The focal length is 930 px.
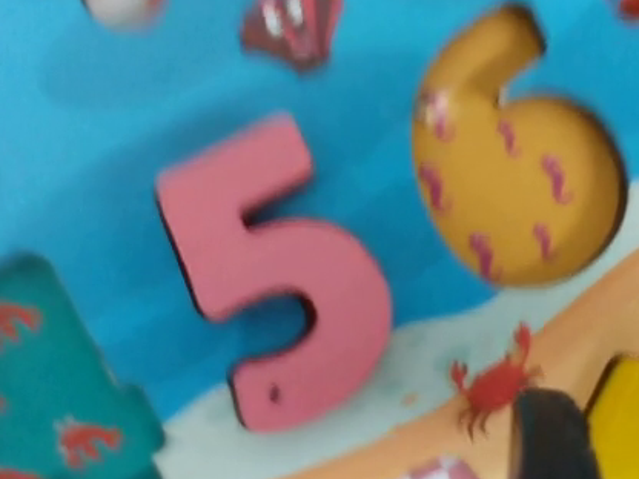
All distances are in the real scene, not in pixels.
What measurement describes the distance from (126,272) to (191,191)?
0.048 ft

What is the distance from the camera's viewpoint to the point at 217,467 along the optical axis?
13.2 cm

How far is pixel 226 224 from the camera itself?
12.5cm

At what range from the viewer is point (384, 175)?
131 millimetres

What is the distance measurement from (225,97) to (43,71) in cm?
2.4

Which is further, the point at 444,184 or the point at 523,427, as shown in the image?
the point at 444,184

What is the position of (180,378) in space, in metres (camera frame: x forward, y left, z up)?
(0.131, 0.019, -0.019)

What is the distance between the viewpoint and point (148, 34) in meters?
0.128

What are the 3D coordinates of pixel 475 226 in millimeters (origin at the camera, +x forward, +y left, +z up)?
(133, -22, 2)

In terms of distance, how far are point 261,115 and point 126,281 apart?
0.095ft

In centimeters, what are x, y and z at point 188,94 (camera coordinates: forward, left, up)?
(12.8, 1.8, 2.0)

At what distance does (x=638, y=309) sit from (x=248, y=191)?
5.9 cm

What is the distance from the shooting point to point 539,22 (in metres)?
0.133

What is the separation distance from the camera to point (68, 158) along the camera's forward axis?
127 millimetres

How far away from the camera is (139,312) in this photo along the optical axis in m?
0.129

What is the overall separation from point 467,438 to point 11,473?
0.207 feet

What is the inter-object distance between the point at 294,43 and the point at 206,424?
0.054 metres

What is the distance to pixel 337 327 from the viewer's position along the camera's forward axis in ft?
0.417

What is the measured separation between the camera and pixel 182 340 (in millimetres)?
130

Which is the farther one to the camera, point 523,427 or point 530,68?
point 530,68

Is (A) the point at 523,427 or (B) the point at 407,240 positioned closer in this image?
(A) the point at 523,427
